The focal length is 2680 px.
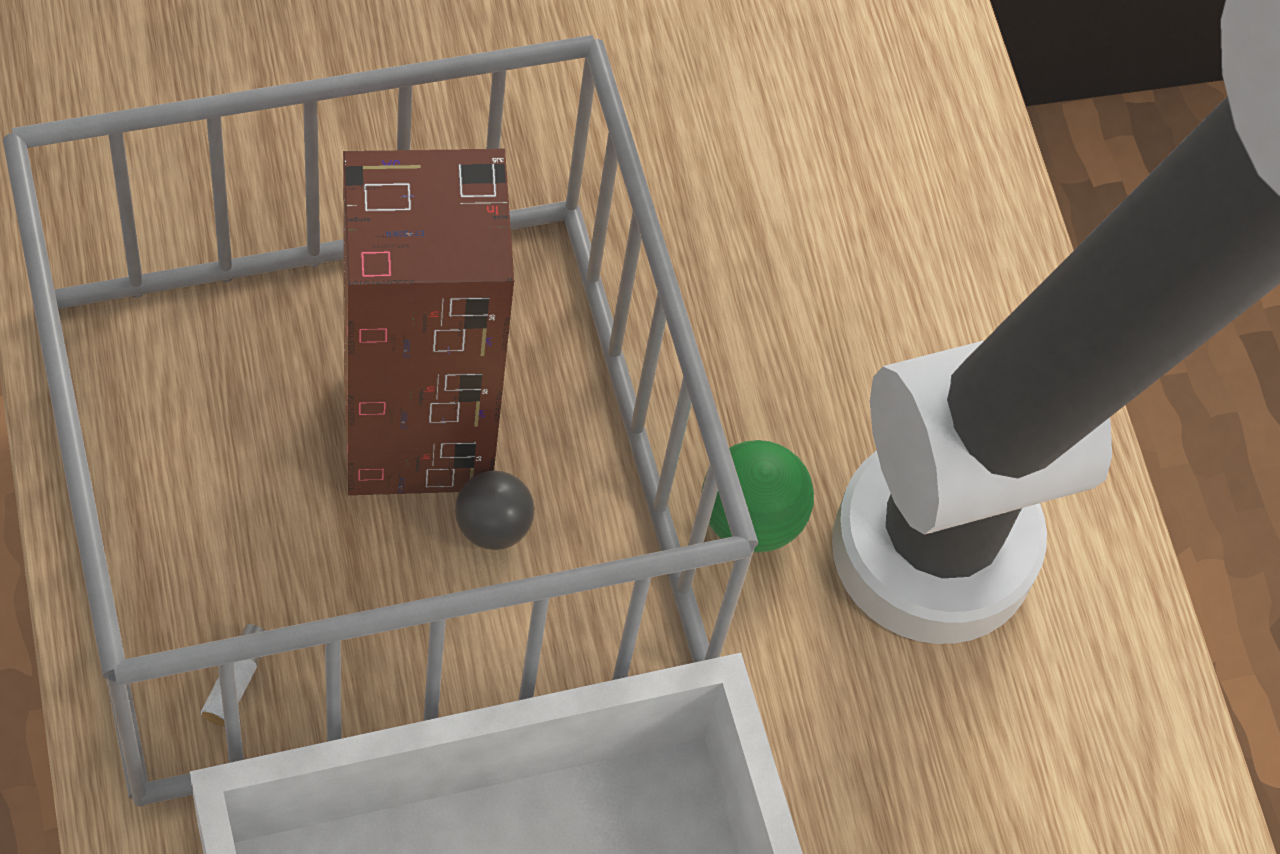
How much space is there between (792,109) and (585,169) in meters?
0.125

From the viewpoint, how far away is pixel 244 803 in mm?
1221

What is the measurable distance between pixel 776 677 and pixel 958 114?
36.2cm

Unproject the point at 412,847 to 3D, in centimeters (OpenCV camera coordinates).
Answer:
(-10.8, 20.0, 127.1)

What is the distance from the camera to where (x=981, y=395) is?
45.80 inches

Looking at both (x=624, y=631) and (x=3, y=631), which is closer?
(x=624, y=631)

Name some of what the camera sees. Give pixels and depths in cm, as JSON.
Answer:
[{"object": "ball", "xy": [769, 493], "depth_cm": 131.9}]

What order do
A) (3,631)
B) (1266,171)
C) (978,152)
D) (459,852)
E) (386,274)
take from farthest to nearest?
(3,631) → (978,152) → (459,852) → (386,274) → (1266,171)

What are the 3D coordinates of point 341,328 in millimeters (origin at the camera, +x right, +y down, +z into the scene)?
(-156, -52, 1401)

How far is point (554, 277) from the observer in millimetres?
1428

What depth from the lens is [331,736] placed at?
49.45 inches

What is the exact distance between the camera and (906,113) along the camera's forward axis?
1499 millimetres

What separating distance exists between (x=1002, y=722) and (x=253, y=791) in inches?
14.82

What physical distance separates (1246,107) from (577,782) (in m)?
0.573

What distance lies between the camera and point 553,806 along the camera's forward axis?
1.287 meters

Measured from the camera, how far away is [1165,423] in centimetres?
244.4

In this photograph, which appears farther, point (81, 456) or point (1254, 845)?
point (1254, 845)

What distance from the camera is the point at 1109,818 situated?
1.315 metres
